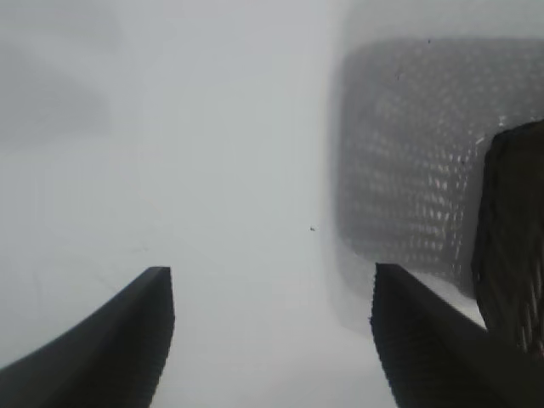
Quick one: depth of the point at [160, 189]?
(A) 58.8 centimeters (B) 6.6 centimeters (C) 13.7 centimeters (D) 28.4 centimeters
D
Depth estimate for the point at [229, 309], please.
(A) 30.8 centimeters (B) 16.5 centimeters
A
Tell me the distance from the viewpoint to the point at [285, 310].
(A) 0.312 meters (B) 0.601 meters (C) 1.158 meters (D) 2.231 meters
A
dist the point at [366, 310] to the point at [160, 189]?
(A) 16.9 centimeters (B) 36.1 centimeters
A
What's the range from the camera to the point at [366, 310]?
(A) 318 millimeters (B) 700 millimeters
A
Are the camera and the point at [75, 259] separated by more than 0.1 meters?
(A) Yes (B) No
A
